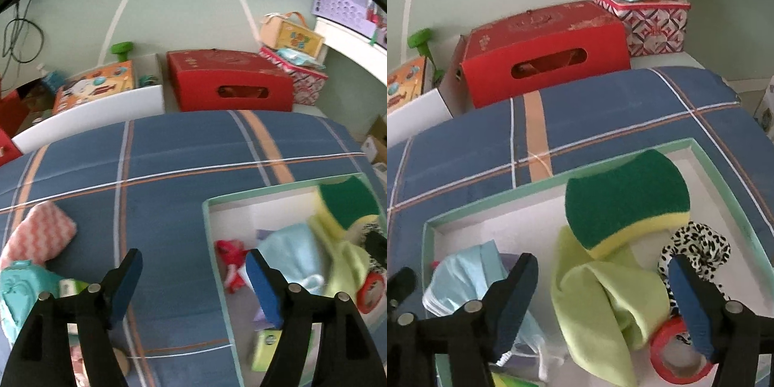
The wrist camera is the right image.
Operator: The green-and-yellow sponge at (629,198) — real length? Reply in plain English.
Robot: Looks like 9.7 cm.
Operator: I need to know which is nearer the camera, the patterned tin at (653,16) or the lime cloth at (596,295). Reply in plain English.
Robot: The lime cloth, by the look of it.
Operator: Camera distance of the red tape roll at (677,352)? Reply in plain English.
Robot: Estimated at 16.4 cm.
